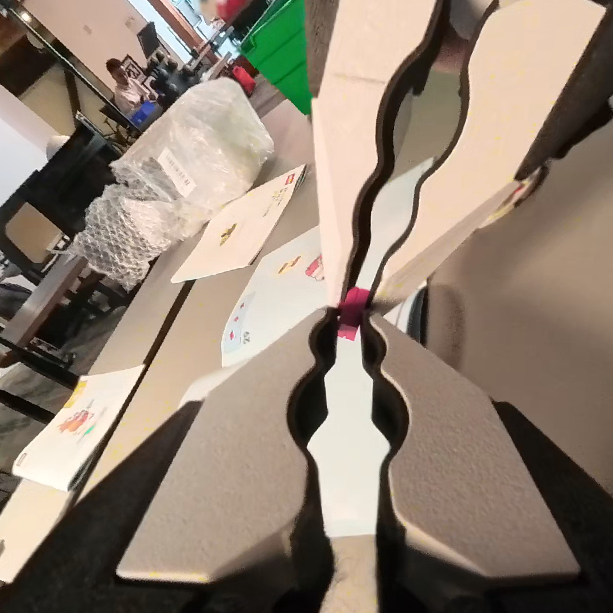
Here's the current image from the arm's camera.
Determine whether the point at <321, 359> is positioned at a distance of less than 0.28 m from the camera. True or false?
True.
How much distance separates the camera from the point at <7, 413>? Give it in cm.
~459.2 cm.
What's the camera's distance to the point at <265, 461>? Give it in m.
~0.080 m.
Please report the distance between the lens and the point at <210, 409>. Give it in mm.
~94 mm.
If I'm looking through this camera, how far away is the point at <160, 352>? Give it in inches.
~17.9 in.
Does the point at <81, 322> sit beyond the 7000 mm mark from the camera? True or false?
False.
